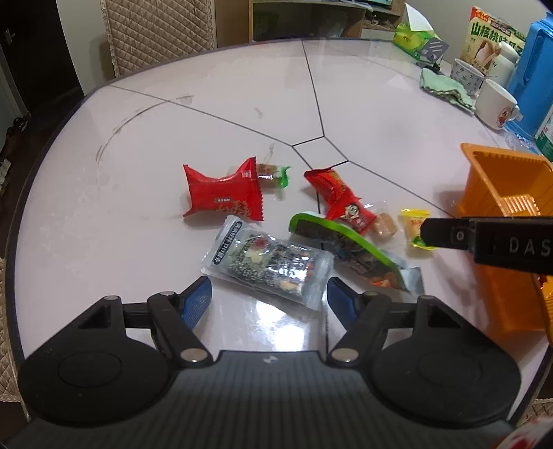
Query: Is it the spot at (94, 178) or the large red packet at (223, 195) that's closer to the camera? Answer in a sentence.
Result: The large red packet at (223, 195) is in front.
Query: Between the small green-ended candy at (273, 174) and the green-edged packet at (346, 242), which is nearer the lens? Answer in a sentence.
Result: The green-edged packet is nearer.
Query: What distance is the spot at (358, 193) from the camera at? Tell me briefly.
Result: Depth: 23.8 centimeters.
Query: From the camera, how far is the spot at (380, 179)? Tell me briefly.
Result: 25.0 centimeters from the camera.
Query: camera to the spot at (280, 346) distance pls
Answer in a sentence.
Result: The spot at (280, 346) sits about 16.0 centimeters away.
